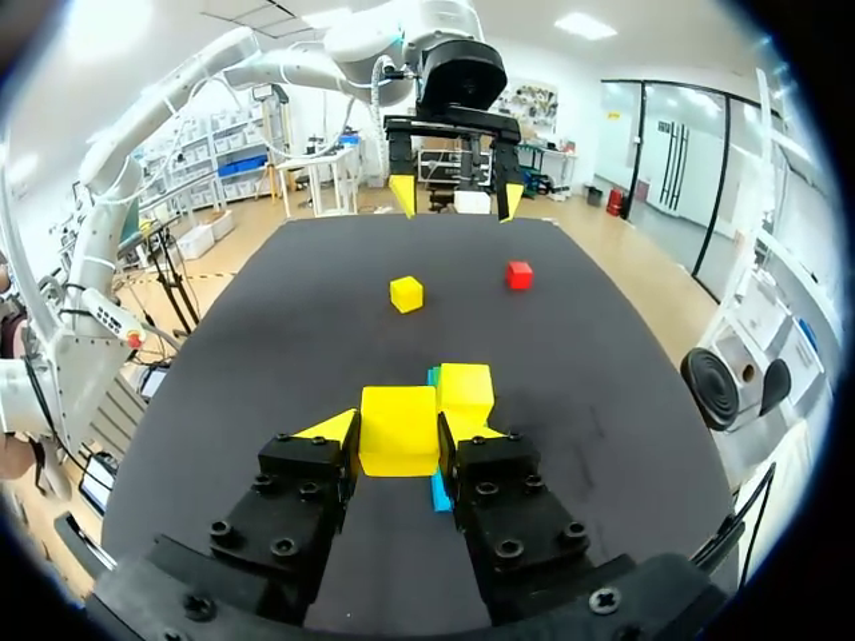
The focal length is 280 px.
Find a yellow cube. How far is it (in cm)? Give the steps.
Location: (405, 290)
Endpoints: (406, 277), (406, 311)
Span in pixels = 311 - 277 = 34 px
Actual span ~ 4.3 cm
Distance = focal length * actual span / span in pixels = 280 * 4.3 / 34 = 35.4 cm
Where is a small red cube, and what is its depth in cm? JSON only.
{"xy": [521, 274], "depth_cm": 37.9}
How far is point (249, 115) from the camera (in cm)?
299.7
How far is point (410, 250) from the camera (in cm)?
48.7
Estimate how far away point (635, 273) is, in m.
1.973
